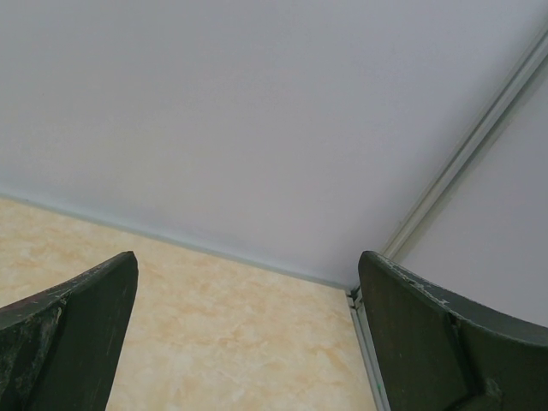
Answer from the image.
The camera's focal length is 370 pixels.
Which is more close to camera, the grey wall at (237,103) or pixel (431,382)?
Pixel (431,382) sits closer.
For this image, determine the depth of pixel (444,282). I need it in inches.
Approximately 23.0 inches.
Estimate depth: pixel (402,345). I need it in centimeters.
That's 10.8 centimeters.
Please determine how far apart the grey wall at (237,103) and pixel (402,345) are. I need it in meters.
Straight line: 0.507 meters.
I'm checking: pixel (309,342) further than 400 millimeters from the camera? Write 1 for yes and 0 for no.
1
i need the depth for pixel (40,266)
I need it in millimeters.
The camera is 518 millimeters from pixel (40,266).
